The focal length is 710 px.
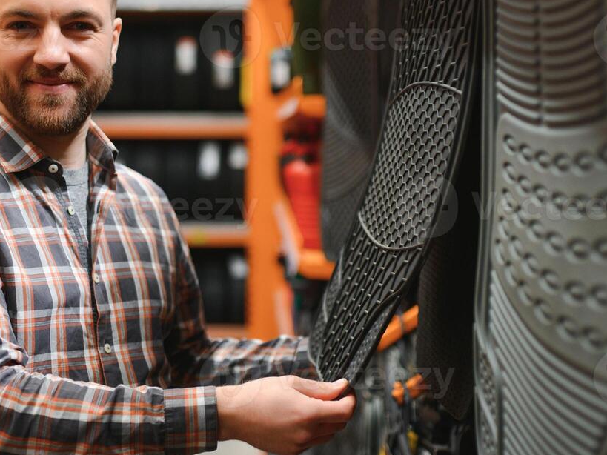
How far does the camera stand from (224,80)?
460 cm

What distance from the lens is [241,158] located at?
182 inches

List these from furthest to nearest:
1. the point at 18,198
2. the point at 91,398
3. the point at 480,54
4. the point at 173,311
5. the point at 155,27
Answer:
the point at 155,27, the point at 173,311, the point at 18,198, the point at 91,398, the point at 480,54

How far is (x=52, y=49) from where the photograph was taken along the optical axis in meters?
1.10

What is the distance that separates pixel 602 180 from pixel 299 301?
2.01 metres

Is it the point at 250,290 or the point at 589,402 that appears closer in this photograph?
the point at 589,402

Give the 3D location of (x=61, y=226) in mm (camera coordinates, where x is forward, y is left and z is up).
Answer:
(1193, 410, 2)

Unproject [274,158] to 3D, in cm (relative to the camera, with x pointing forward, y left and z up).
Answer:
(398, 16, 39)

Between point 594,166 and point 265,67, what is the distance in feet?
11.9

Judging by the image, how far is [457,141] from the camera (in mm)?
694

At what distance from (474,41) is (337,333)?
41cm

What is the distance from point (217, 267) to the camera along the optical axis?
4.67 meters

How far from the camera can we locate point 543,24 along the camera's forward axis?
51cm

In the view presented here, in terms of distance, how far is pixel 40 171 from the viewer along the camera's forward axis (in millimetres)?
1212

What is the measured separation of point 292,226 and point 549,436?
1.96 meters

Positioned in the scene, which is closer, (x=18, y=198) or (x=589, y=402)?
(x=589, y=402)

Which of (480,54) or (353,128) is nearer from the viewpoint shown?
(480,54)

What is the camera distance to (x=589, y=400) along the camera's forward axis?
0.47m

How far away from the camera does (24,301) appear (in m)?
1.10

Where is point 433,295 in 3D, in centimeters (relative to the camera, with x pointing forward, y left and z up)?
(86, -16, -8)

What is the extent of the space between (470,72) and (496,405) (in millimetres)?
301

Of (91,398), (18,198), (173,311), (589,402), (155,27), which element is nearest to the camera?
(589,402)

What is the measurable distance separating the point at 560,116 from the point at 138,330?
0.92 m
